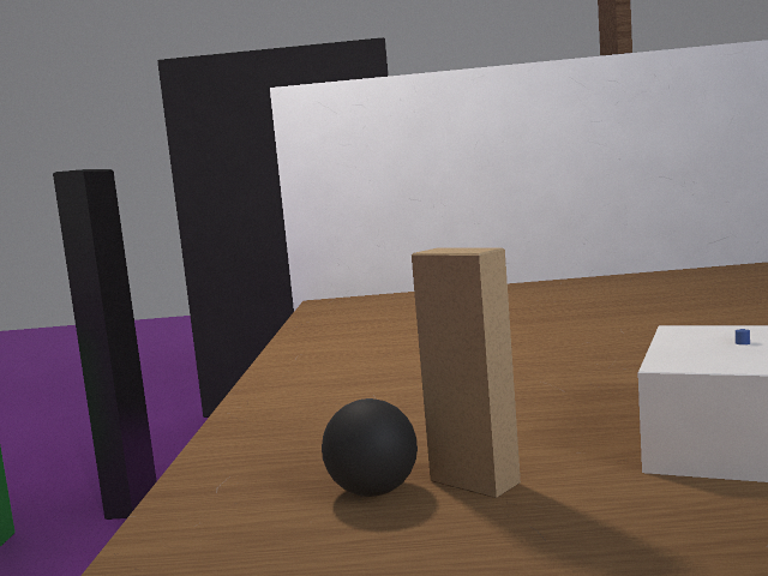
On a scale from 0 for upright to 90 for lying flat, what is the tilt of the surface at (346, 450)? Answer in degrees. 16°
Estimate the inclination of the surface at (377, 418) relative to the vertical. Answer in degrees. 53°
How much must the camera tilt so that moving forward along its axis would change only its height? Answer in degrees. 81°
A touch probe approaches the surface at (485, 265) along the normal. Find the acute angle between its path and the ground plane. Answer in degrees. 1°
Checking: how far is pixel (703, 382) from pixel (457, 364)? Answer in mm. 104 mm
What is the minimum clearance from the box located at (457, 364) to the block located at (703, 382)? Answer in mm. 54 mm
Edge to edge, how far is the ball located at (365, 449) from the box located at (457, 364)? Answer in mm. 6 mm
